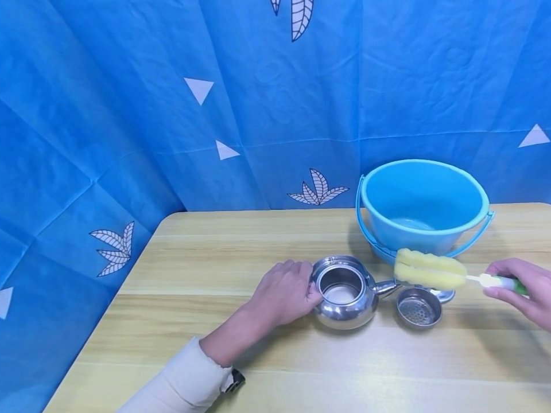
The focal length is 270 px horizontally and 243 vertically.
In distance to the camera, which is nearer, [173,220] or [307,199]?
[307,199]

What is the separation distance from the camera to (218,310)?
55.6 cm

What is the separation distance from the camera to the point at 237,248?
2.175 feet

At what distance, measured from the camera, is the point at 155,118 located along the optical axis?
56.8 cm

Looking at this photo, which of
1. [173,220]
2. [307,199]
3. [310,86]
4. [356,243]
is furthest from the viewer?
[173,220]

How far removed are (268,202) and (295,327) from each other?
346 millimetres

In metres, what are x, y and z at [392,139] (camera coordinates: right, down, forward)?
(0.236, -0.151, 0.523)

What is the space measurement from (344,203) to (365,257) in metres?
0.171

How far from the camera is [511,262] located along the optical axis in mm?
330

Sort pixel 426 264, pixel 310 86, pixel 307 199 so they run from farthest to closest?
1. pixel 307 199
2. pixel 310 86
3. pixel 426 264

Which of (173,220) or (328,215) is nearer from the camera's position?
(328,215)

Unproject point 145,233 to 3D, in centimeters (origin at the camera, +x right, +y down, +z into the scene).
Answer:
(-33.1, 7.8, 74.6)

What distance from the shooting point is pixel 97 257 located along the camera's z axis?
2.050ft

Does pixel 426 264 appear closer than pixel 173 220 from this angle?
Yes

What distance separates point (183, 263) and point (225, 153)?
0.971ft

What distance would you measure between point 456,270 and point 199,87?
0.542 meters

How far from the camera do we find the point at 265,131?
0.555 meters

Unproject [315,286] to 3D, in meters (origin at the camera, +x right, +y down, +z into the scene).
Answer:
(0.067, 0.148, 0.445)

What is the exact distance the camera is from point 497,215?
1.819ft

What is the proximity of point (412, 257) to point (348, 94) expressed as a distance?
12.79 inches

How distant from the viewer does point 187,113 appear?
0.550 meters

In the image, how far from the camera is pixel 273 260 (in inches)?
24.29

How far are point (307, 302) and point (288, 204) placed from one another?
13.32 inches
